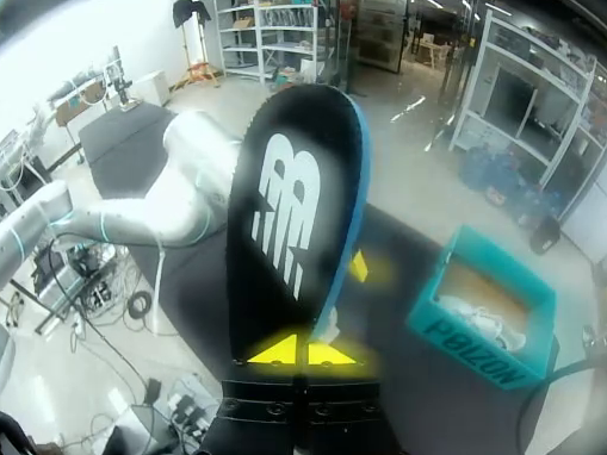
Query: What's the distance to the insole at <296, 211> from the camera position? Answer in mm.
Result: 122 mm
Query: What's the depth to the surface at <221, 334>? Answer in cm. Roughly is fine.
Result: 57 cm
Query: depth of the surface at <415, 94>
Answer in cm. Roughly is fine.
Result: 366 cm
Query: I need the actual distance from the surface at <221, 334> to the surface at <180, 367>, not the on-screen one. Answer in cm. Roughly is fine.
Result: 90 cm
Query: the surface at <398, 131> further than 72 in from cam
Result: yes
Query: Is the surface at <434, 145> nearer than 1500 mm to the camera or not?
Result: no
